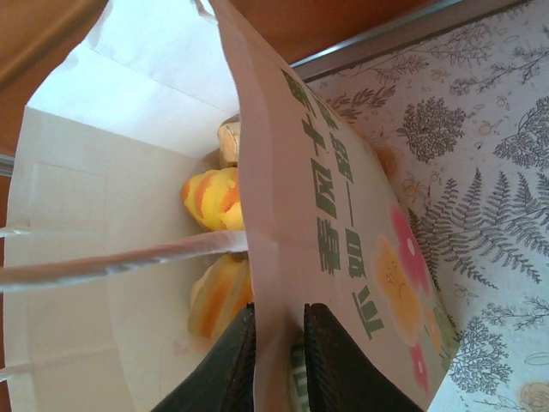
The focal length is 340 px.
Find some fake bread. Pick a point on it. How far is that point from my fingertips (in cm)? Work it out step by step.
Where the fingertips would meet: pixel (282, 321), depth ≈ 9.6 cm
Fake bread: pixel (212, 198), depth ≈ 21.9 cm
Forward = object depth − fingertip depth = 21.9 − 9.6 = 12.3 cm
Right of the fingertips ≈ -4.4 cm
Down from the fingertips ≈ -3.9 cm
Distance = √(forward² + right² + down²) = √(12.3² + (-4.4)² + (-3.9)²) = 13.6 cm
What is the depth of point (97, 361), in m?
0.182
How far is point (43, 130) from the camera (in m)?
0.180
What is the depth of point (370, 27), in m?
0.375
